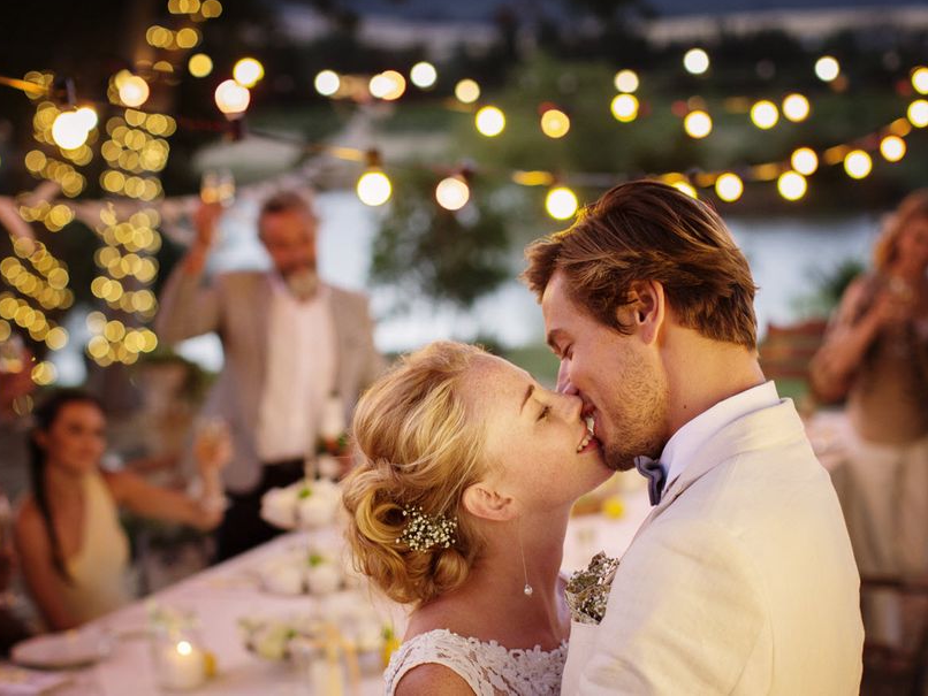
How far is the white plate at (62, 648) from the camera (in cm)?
272.5
